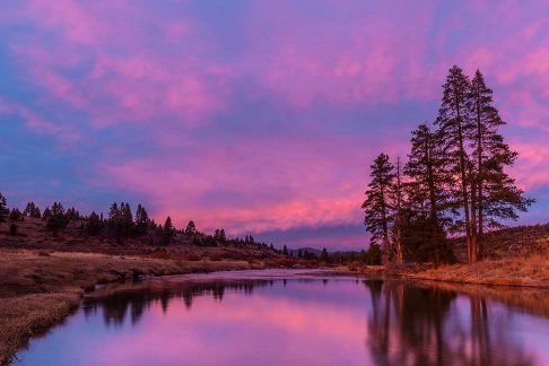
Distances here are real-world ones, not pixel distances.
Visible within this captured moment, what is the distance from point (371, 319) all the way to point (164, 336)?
9.05 m

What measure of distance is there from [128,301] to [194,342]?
46.9 feet

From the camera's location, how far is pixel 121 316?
21803 mm

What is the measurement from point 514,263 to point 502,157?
10.1 metres

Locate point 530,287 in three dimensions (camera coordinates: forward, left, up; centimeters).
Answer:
(3106, -1684, -688)

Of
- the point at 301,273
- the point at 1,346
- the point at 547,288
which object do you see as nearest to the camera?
the point at 1,346

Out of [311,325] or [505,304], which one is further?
[505,304]

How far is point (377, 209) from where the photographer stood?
72.3m

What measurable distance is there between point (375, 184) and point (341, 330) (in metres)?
56.7

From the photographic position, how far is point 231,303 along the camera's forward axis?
2825cm

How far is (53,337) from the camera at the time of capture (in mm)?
16775

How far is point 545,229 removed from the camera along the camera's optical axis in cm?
6968

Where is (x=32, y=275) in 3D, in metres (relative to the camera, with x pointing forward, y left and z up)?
(30.63, 15.09, -5.75)

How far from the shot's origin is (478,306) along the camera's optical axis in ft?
76.4

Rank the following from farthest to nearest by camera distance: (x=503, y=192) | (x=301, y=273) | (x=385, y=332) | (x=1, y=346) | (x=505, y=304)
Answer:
1. (x=301, y=273)
2. (x=503, y=192)
3. (x=505, y=304)
4. (x=385, y=332)
5. (x=1, y=346)

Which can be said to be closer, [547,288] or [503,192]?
[547,288]

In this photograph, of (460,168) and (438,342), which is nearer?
(438,342)

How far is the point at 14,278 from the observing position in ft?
90.6

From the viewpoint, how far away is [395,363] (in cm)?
1224

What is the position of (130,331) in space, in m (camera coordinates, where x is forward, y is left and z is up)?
(18.06, 5.34, -5.52)

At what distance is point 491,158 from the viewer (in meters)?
42.1

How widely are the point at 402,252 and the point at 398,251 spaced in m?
1.04

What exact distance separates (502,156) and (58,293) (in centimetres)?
3614
